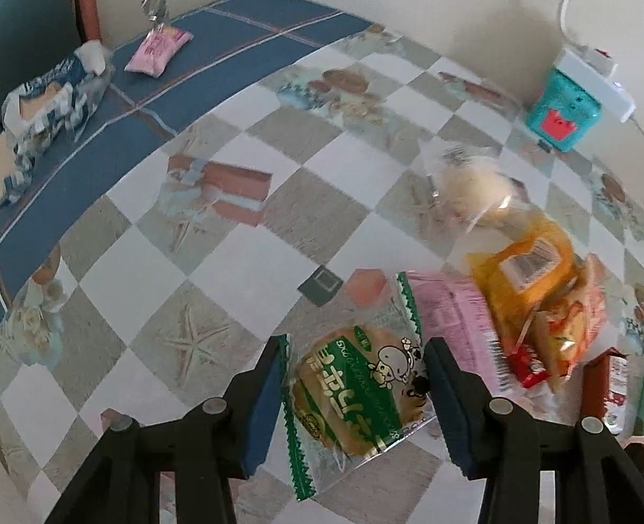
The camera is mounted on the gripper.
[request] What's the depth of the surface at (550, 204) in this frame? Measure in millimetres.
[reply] 274 mm.
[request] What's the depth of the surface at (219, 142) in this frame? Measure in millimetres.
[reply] 259 mm.
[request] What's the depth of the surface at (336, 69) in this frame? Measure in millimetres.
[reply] 329 mm.
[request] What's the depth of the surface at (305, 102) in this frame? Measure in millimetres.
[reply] 293 mm.
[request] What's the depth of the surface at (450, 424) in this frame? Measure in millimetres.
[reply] 77 mm.
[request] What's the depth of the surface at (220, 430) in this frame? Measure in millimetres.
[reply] 71 mm.
